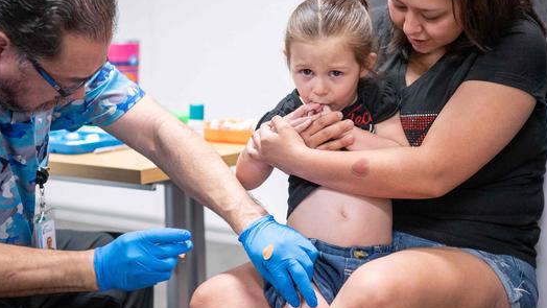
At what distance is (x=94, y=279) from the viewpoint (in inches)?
48.0

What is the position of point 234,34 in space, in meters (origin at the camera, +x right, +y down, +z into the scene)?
(-0.19, -0.57, 3.34)

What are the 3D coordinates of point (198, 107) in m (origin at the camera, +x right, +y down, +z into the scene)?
(-0.22, -0.14, 2.05)

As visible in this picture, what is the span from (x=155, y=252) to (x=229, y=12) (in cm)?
227

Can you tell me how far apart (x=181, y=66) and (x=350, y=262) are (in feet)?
8.26

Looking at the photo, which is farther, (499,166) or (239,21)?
(239,21)

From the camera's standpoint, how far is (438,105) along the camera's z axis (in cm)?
125

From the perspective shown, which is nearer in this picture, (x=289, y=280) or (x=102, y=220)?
(x=289, y=280)

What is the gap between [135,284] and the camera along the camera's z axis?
125 cm

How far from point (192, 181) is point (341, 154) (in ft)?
1.24

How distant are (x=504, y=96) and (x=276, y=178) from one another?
7.17 ft

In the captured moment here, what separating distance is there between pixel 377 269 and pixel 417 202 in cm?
27

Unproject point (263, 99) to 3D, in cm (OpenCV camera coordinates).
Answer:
(-5, -26, 330)

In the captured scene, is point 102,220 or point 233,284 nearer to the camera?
point 233,284

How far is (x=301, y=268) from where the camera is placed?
1.14 m

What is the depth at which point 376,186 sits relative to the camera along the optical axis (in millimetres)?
1161

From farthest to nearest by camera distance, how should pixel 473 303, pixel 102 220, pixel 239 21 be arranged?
pixel 102 220, pixel 239 21, pixel 473 303

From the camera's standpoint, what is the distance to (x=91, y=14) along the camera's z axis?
3.91 ft

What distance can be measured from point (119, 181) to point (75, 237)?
171mm

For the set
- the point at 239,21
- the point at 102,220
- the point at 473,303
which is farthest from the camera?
the point at 102,220

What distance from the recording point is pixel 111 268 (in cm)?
120

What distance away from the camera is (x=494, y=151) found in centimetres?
116

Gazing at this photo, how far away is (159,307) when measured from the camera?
2860 mm
